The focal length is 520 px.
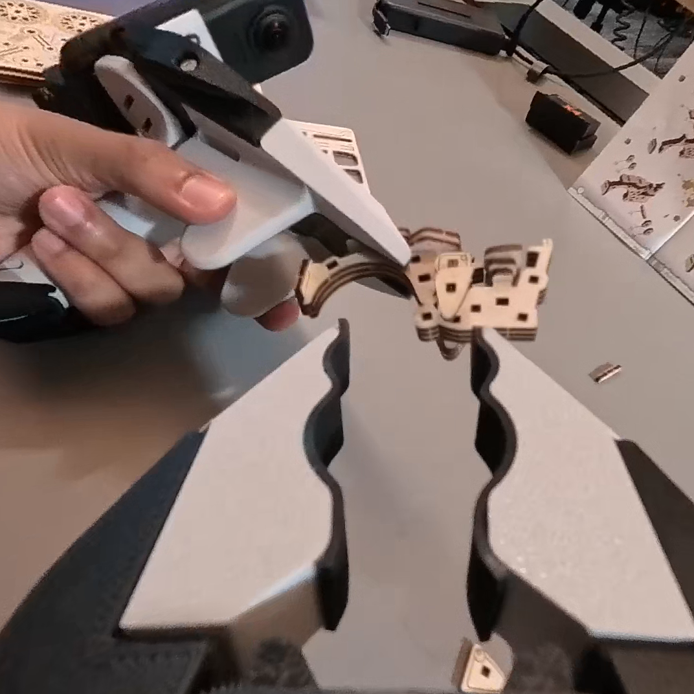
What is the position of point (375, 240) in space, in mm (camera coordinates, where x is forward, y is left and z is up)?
(180, -12, 36)

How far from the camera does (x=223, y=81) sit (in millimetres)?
189

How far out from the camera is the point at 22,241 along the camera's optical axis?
22.4cm

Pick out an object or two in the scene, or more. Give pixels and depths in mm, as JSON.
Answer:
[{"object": "model", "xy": [484, 291], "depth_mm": 167}]

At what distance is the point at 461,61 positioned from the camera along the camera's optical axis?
0.520m

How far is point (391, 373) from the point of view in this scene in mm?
262

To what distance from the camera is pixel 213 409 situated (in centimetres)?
23.5

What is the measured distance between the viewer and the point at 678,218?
0.350 m

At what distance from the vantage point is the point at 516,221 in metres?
0.365

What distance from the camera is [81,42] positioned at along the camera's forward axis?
245mm

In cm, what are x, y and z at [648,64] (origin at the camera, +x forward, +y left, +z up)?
(173.2, -106.0, 97.3)
